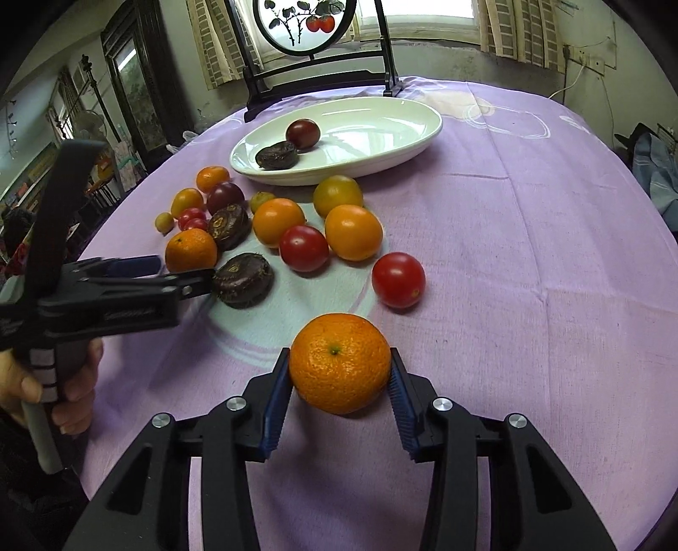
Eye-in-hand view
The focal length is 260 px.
<question>Which one is less deep in the scene, the red tomato or the smaller orange?
a. the smaller orange b. the red tomato</question>
<answer>a</answer>
<question>Please report the distance between the lens and the dark wooden stand.
a. 90.8 cm b. 64.3 cm c. 128.4 cm d. 45.5 cm</question>
<answer>d</answer>
<question>Looking at the red tomato, how wide is it?
a. 2.8 cm b. 5.5 cm c. 1.5 cm</question>
<answer>a</answer>
<question>Before I do anything, I need to know how wide the smaller orange is.
a. 4.1 cm b. 8.8 cm</question>
<answer>a</answer>
